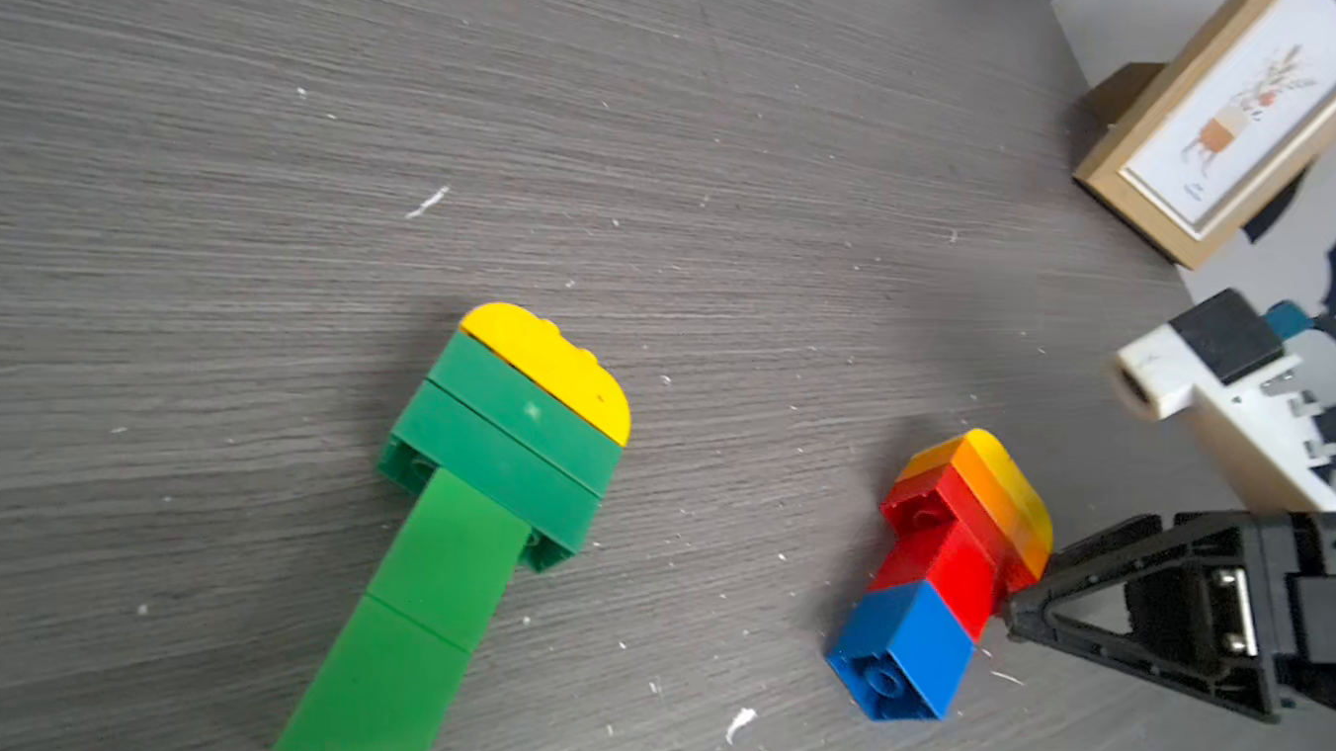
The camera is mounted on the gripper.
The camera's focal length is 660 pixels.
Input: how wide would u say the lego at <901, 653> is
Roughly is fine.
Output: The lego at <901, 653> is roughly 2 in across.
